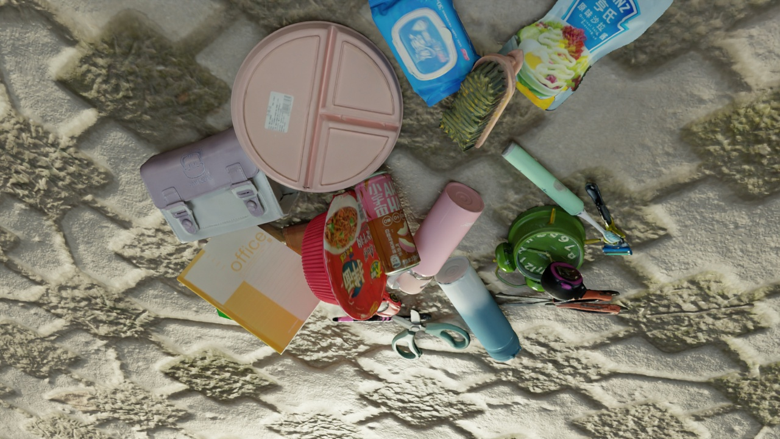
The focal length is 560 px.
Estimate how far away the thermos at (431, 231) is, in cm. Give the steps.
Opposite edges: (470, 187), (403, 292)
Real size across the line of sight ≈ 19.2 cm
Apparent size = sqrt((470 - 403)^2 + (292 - 187)^2) = 125 px
Depth = focal length * real size / apparent size = 560 * 19.2 / 125 = 86.0 cm
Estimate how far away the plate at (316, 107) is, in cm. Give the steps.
Opposite edges: (231, 107), (403, 107)
Real size across the line of sight ≈ 22.8 cm
Apparent size = 403 - 231 = 172 px
Depth = focal length * real size / apparent size = 560 * 22.8 / 172 = 74.2 cm
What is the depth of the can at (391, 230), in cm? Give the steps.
Opposite edges: (371, 175), (406, 270)
Real size across the line of sight ≈ 14.9 cm
Apparent size = sqrt((406 - 371)^2 + (270 - 175)^2) = 101 px
Depth = focal length * real size / apparent size = 560 * 14.9 / 101 = 82.6 cm
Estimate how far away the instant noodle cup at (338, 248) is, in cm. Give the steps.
Opposite edges: (333, 198), (375, 314)
Real size across the line of sight ≈ 18.4 cm
Apparent size = sqrt((375 - 333)^2 + (314 - 198)^2) = 123 px
Depth = focal length * real size / apparent size = 560 * 18.4 / 123 = 83.8 cm
